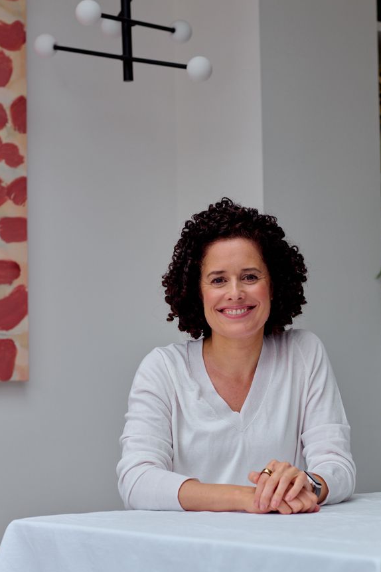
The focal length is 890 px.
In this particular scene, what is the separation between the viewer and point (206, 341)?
203cm

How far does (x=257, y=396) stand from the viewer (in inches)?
74.0

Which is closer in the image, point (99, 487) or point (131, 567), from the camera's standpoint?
point (131, 567)

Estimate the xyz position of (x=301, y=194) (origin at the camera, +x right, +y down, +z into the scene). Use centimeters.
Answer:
(34, -28, 273)

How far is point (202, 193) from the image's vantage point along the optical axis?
294cm

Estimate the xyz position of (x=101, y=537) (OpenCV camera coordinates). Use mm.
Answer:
(-121, 343, 1214)

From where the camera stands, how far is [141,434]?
178 cm

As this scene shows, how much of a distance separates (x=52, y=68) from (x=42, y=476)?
4.19ft

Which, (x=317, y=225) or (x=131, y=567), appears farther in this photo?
(x=317, y=225)

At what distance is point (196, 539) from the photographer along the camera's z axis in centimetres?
110

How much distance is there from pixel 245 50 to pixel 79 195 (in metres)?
0.69

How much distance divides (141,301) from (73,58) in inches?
32.3

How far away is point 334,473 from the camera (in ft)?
5.41

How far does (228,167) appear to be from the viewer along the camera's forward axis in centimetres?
283

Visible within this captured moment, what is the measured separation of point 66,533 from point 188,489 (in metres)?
0.33

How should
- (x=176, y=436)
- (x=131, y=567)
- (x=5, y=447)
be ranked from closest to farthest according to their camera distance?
(x=131, y=567) → (x=176, y=436) → (x=5, y=447)

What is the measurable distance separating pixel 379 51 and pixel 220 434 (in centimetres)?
188

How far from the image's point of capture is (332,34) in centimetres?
283

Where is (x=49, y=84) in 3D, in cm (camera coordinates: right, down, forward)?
(-45, -64, 283)

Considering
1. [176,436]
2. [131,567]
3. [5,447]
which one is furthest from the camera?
[5,447]

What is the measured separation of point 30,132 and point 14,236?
341 mm

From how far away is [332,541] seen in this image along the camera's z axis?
3.46 ft

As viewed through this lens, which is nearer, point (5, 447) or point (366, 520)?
point (366, 520)
